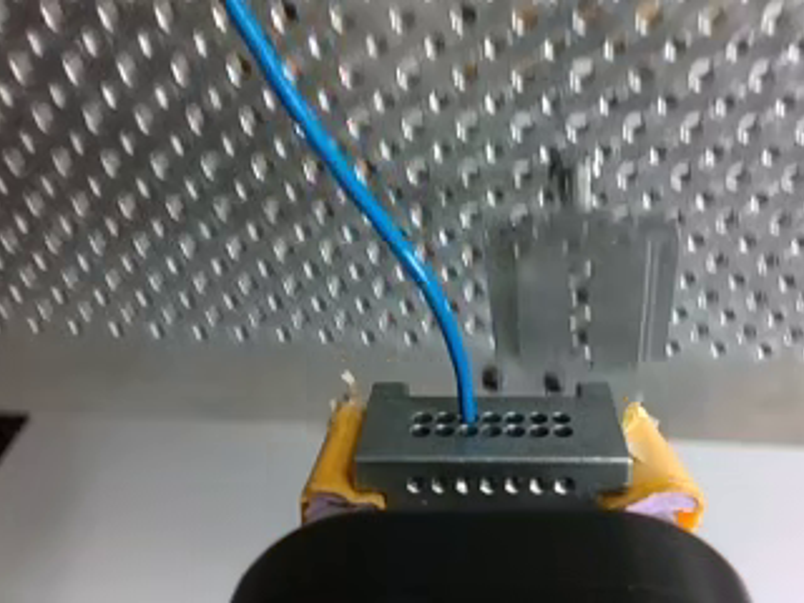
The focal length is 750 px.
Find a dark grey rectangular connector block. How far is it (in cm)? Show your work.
Location: (541, 456)
Edges: (358, 445), (624, 445)
Size in the image = 624 - 358 = 266 px
Actual size ≈ 4.2 cm
Distance from the camera = focal length · actual size / size in the image = 750 · 4.2 / 266 = 11.8 cm
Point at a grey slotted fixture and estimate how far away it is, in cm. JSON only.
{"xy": [172, 275], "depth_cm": 37.8}
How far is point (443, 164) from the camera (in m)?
0.326
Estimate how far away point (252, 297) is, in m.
0.383
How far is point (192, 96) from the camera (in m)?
0.313
